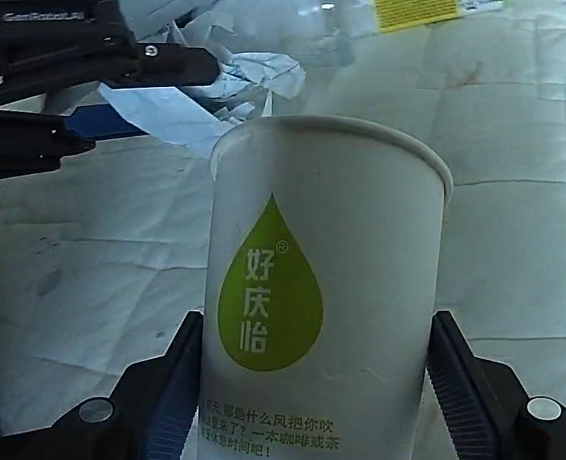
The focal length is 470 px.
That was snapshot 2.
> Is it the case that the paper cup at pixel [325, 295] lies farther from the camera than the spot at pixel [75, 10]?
Nope
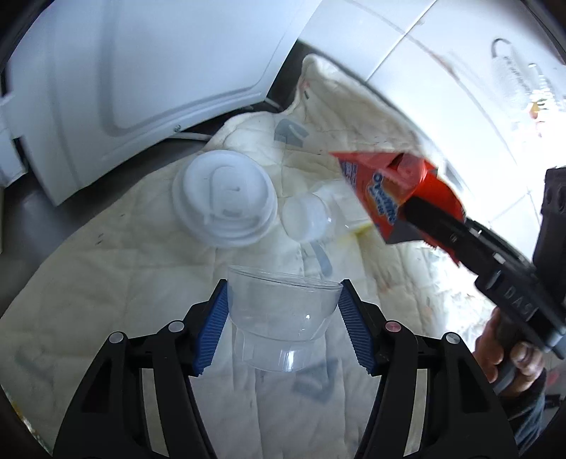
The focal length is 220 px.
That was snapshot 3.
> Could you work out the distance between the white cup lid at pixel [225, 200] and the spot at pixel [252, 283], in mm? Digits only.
88
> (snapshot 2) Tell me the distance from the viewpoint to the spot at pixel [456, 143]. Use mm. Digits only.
237
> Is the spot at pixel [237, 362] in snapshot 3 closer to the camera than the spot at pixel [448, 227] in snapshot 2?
Yep
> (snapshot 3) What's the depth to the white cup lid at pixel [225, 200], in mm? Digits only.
162
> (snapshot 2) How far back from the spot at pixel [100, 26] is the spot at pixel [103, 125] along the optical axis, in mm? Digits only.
81
